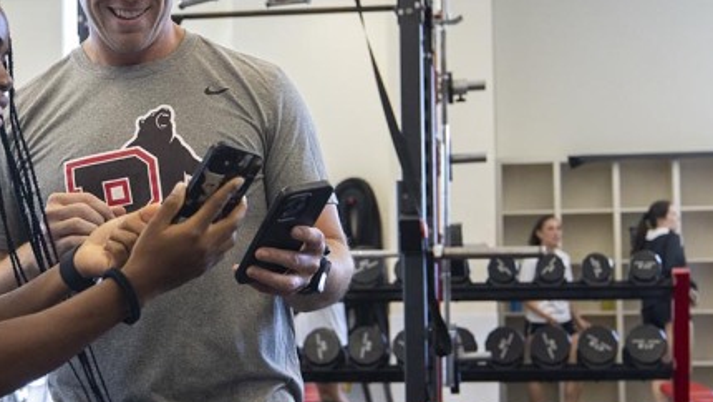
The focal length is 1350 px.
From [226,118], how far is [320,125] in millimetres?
7922

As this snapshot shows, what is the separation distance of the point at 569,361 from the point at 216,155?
15.9 feet

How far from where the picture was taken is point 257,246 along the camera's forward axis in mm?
1490

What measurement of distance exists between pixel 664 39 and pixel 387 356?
5290mm

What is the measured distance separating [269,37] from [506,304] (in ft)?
8.46

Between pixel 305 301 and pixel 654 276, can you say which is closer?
pixel 305 301

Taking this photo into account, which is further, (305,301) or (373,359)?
(373,359)

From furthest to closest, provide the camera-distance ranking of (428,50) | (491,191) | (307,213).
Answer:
1. (491,191)
2. (428,50)
3. (307,213)

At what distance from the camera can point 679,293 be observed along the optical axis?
18.3 feet

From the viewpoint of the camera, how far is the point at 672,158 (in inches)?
384

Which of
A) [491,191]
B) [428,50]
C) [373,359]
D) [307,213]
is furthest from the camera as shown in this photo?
[491,191]

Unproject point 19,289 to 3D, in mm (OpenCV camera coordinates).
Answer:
(-350, 92, 1377)

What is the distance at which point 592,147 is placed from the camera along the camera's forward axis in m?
10.1

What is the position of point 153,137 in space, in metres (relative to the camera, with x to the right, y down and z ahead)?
(-0.25, -0.08, 1.65)

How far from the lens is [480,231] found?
29.8ft

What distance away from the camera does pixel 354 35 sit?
9.70 meters

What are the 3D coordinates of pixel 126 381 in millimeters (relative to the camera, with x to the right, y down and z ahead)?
(-274, 215, 1589)

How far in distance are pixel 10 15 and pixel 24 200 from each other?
8655 millimetres

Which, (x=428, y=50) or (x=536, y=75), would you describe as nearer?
(x=428, y=50)

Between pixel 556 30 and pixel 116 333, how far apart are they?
8.93 metres

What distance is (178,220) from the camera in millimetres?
1257

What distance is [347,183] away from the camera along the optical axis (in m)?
9.39

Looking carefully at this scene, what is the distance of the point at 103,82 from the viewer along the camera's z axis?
1.69 metres
